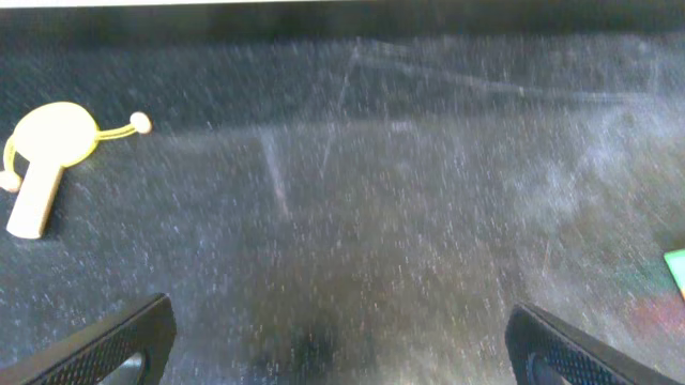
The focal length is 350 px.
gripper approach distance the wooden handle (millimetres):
120
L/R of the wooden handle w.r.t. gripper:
left
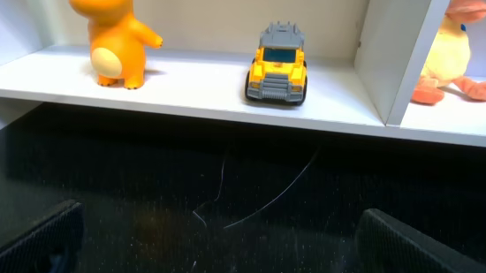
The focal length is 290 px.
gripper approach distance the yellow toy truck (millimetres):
208
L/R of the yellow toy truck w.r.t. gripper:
right
